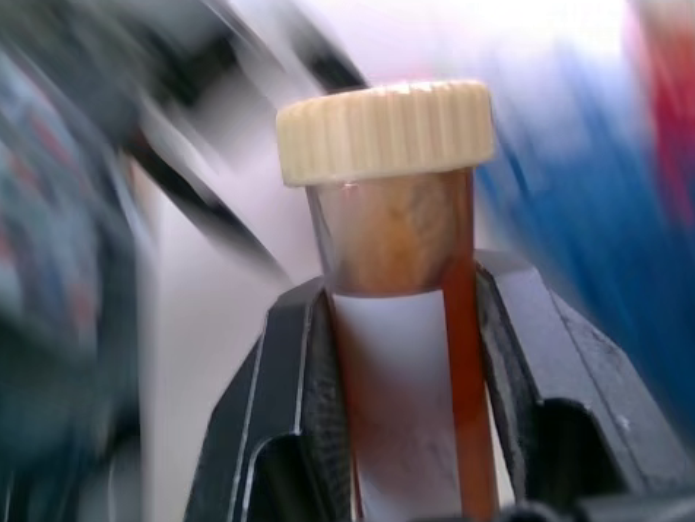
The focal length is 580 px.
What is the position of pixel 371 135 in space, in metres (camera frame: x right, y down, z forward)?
(0.003, -0.016, 0.075)

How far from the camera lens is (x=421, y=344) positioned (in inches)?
3.20

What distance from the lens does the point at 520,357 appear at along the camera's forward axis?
0.066 meters

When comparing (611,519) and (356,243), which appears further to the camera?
(356,243)

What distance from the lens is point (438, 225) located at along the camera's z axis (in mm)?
80

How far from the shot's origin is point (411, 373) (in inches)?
3.25

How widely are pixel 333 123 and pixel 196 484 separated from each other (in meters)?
0.047

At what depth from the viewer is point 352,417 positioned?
0.290 feet

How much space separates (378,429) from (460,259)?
0.028 metres

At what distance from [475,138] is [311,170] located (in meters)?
0.023

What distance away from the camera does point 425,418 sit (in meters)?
0.085

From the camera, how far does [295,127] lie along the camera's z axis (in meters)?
0.083

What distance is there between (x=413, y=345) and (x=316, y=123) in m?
0.034

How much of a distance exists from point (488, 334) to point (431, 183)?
2.3 cm

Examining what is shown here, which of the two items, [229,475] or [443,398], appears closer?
[229,475]

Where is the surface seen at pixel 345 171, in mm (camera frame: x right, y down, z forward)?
(0, -12, 77)

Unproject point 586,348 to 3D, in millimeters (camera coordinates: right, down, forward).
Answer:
(28, 10, 66)

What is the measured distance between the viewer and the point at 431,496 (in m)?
0.092

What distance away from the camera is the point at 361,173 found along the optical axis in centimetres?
7.6

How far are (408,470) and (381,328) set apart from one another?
0.081ft

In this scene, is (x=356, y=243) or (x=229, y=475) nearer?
(x=229, y=475)
